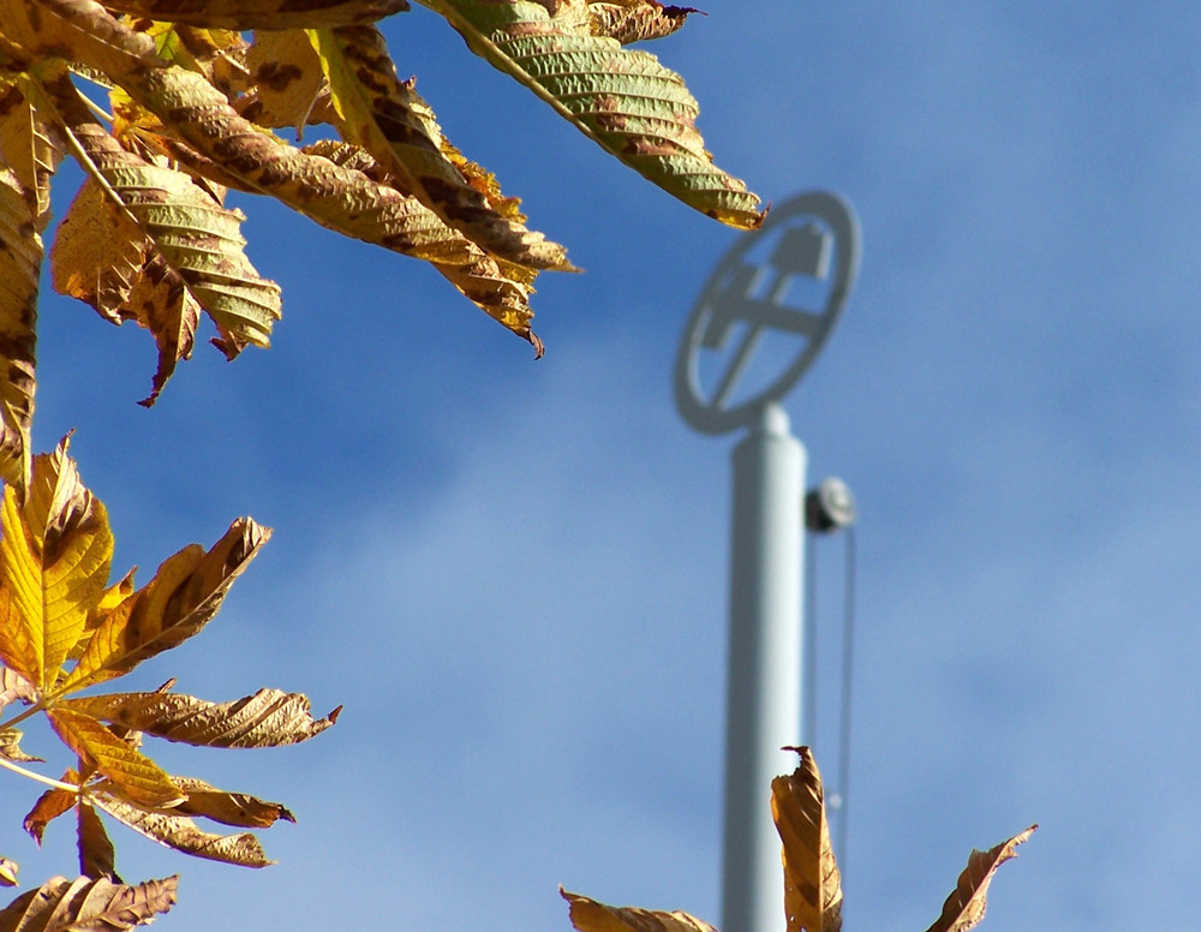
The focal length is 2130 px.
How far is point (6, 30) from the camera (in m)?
0.661
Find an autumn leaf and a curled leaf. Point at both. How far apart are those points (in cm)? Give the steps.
Autumn leaf: pixel (168, 233), depth ≈ 75.3 cm
Curled leaf: pixel (211, 716), depth ≈ 77.0 cm
Offset in the image plane ≈ 17.3 cm
Depth offset = 77.0 - 75.3 = 1.7 cm
Distance = √(offset in the image plane² + depth offset²) = √(17.3² + 1.7²) = 17.4 cm
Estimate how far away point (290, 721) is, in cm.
78.7
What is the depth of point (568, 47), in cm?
66.8
